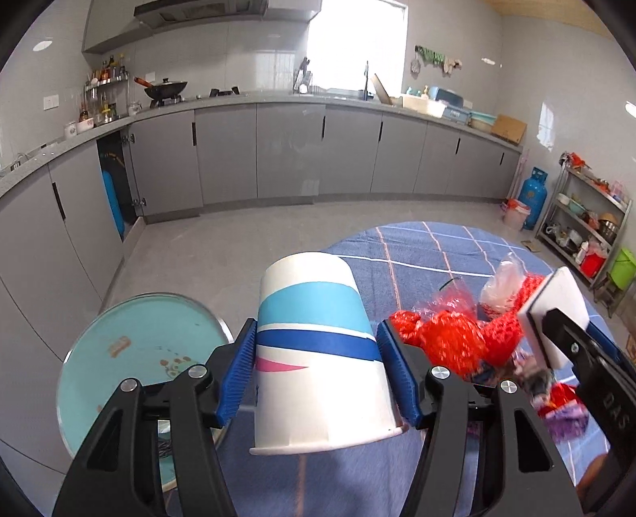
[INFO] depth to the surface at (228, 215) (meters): 1.58
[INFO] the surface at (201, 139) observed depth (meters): 1.26
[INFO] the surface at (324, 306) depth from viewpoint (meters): 0.10
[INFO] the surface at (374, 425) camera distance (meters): 0.06
